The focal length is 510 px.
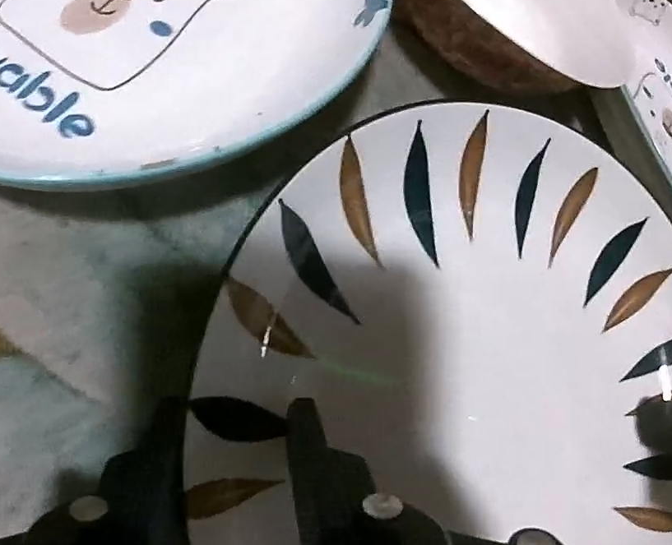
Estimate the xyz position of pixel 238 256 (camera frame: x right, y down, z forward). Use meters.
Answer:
(-0.022, -0.004, 0.113)

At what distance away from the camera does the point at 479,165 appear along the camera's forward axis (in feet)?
0.519

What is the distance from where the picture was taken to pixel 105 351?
0.123 meters

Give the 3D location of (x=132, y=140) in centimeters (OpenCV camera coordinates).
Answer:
(-5.7, -3.8, 13.2)

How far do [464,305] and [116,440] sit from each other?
4.40 inches

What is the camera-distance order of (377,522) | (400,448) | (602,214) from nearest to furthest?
(377,522), (400,448), (602,214)

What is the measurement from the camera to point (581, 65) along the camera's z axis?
17.6cm

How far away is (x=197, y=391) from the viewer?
4.07 inches

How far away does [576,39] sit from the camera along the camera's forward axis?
186 mm

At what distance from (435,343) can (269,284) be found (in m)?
0.060

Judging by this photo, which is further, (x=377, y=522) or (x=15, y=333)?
(x=15, y=333)

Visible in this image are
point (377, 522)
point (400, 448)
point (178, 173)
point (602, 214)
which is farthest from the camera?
point (602, 214)

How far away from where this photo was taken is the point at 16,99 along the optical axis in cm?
12.3

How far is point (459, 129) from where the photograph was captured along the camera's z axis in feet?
0.493

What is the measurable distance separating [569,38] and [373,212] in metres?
0.133

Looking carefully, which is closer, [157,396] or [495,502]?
[157,396]

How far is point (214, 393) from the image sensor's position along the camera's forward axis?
0.107 meters

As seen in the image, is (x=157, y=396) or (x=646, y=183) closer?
(x=157, y=396)

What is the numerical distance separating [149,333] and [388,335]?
0.068 m

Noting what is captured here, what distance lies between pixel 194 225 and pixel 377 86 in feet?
0.284

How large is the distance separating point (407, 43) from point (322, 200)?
0.099 meters

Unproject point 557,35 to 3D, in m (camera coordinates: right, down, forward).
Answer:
(0.102, -0.103, 0.191)

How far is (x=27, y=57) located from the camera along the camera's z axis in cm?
12.7
